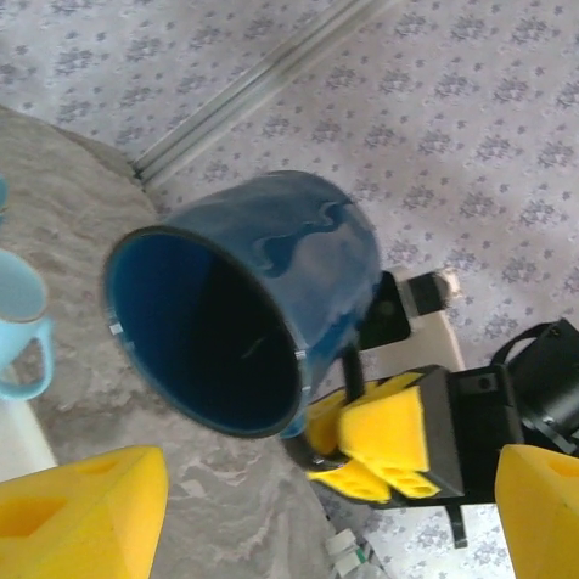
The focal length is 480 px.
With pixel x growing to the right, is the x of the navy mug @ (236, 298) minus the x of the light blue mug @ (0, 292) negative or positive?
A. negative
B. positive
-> B
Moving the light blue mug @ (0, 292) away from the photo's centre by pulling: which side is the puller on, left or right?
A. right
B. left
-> B
